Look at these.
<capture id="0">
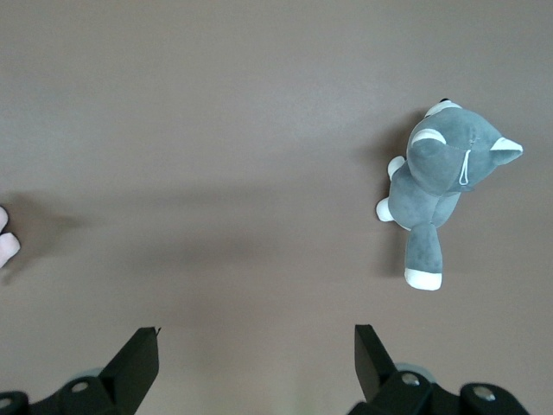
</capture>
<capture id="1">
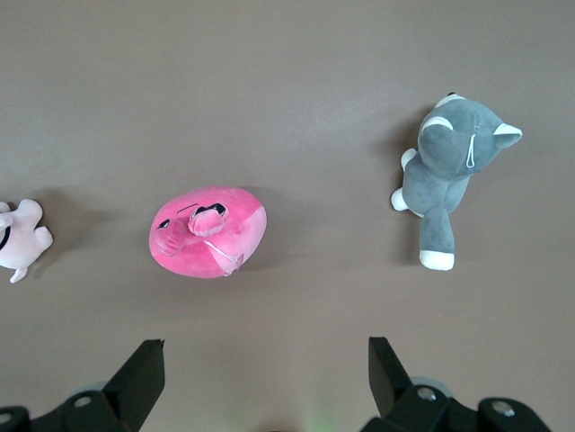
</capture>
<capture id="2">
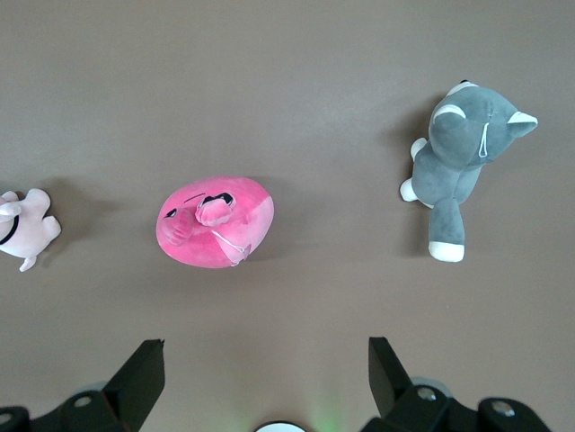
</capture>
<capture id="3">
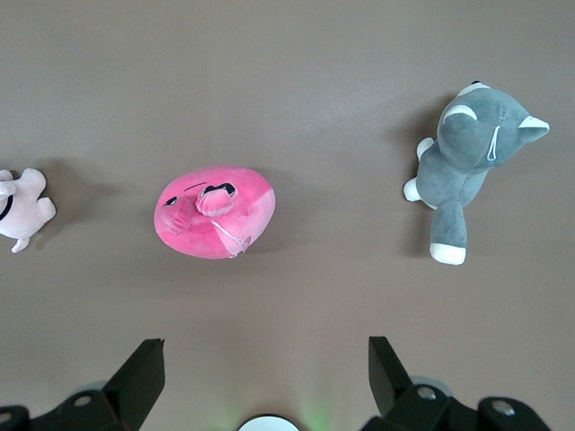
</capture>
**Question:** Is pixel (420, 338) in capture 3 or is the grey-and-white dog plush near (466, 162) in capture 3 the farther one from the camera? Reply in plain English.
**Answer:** Pixel (420, 338) in capture 3, by depth.

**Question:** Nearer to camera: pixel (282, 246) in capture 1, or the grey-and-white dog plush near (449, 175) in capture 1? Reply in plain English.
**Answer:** Looks like the grey-and-white dog plush near (449, 175) in capture 1.

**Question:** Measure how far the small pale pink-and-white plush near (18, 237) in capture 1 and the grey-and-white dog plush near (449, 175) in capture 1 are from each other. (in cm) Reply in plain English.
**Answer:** Approximately 70.6 cm.

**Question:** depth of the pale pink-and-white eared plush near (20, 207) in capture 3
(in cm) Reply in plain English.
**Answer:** The camera is 56.6 cm from the pale pink-and-white eared plush near (20, 207) in capture 3.

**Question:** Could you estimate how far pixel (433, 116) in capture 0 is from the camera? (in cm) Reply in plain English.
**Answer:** Roughly 44.2 cm.

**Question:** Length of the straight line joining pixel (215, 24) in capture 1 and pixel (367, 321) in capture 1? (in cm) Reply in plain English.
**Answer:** approx 60.5 cm

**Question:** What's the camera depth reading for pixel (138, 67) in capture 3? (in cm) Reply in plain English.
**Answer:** Somewhere near 58.4 cm.

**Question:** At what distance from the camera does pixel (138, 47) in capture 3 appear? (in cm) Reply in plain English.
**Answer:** Its depth is about 57.8 cm.

